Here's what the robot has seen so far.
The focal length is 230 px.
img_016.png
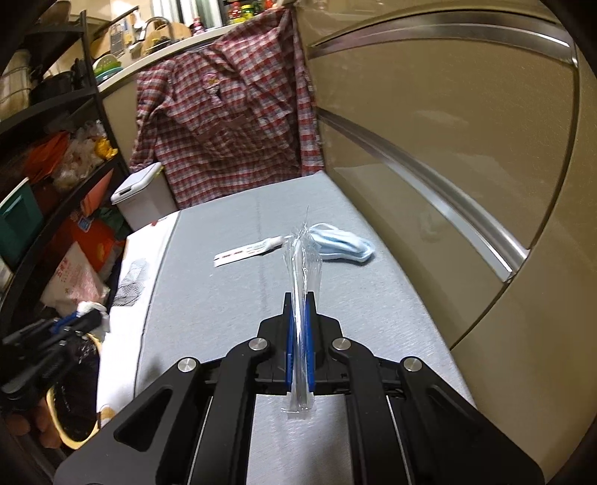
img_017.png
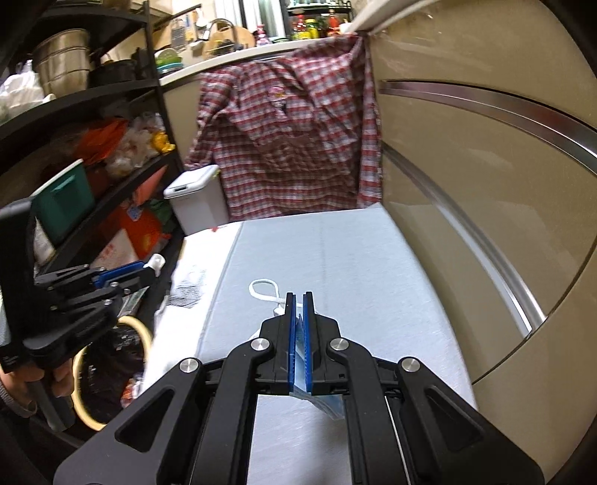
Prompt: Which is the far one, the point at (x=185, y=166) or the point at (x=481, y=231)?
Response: The point at (x=185, y=166), by depth.

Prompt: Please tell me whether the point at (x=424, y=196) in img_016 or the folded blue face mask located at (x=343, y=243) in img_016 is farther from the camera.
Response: The folded blue face mask located at (x=343, y=243) in img_016 is further away.

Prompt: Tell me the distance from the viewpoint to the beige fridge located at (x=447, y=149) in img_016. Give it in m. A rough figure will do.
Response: Somewhere near 0.17m.

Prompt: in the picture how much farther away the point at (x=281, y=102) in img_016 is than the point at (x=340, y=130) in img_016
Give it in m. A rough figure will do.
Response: Something like 0.16m.

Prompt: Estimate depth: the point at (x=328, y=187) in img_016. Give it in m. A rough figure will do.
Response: Roughly 0.48m.

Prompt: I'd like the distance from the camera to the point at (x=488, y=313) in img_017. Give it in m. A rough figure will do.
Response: The point at (x=488, y=313) in img_017 sits about 0.21m away.

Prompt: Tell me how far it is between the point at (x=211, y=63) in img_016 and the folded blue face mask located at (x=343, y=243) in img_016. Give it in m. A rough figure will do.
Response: About 0.84m.

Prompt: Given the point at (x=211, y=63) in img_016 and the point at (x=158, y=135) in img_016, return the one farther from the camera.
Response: The point at (x=158, y=135) in img_016 sits farther back.

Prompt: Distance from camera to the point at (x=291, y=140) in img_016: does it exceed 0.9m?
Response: no

